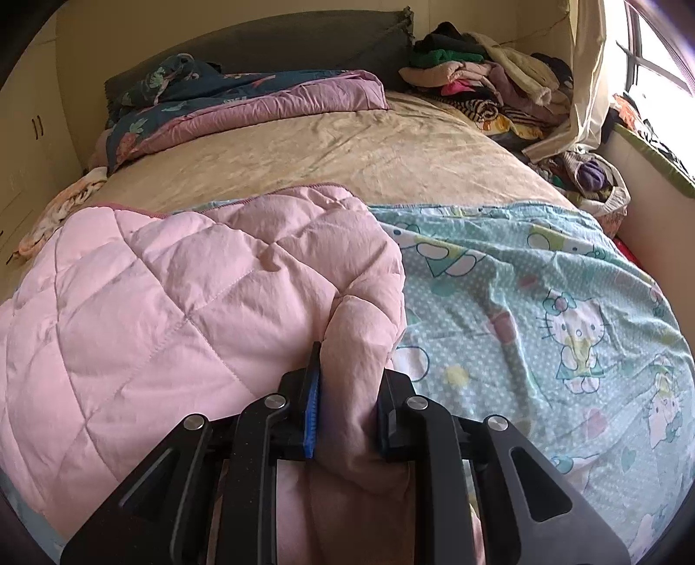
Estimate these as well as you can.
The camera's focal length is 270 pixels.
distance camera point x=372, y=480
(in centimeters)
6.4 centimeters
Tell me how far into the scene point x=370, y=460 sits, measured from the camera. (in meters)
0.068 meters
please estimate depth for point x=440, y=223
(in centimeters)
26.9 centimeters
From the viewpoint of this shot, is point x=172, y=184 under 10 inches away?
nope
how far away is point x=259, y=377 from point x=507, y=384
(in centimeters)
16.9 centimeters
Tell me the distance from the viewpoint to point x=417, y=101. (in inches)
36.2 inches
